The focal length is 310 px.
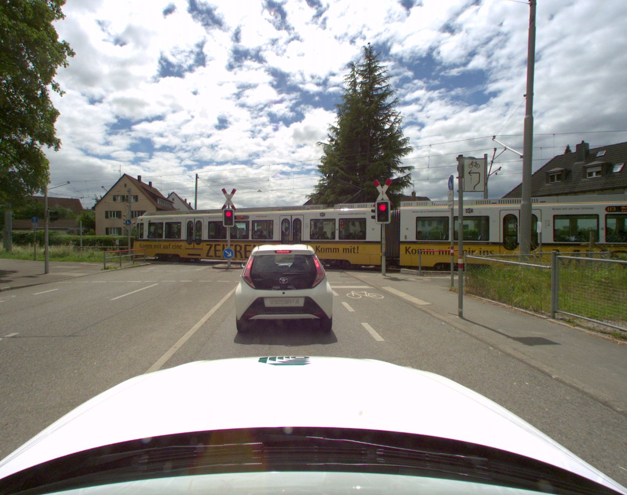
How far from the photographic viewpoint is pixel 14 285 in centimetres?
983

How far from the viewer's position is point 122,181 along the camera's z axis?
50133 mm

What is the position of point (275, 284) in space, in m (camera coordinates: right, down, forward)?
(-0.64, 0.59, 5.04)

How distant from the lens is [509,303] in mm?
7329

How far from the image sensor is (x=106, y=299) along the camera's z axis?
7.82 metres

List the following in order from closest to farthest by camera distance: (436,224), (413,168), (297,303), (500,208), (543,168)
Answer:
(297,303), (500,208), (436,224), (413,168), (543,168)

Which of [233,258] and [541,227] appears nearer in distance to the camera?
[541,227]

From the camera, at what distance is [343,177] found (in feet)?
83.4

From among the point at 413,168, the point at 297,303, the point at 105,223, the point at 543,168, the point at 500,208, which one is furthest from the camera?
the point at 105,223

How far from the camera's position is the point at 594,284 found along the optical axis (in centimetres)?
805

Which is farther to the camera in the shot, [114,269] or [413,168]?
[413,168]

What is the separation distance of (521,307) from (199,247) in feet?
60.0

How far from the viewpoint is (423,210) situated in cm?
1641

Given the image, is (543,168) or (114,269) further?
(543,168)

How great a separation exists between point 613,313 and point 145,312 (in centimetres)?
906

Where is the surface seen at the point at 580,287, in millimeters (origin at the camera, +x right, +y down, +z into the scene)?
(6434, 956, 8428)

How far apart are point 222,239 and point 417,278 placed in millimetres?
12582

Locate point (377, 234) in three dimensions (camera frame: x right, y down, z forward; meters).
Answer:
(3.34, -0.73, 17.20)

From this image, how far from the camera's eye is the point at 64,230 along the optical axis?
43107mm

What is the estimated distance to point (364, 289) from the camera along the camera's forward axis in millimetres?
9953

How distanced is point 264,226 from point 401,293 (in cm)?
1433

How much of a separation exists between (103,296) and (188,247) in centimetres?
1293

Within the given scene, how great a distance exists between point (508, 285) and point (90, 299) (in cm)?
1090
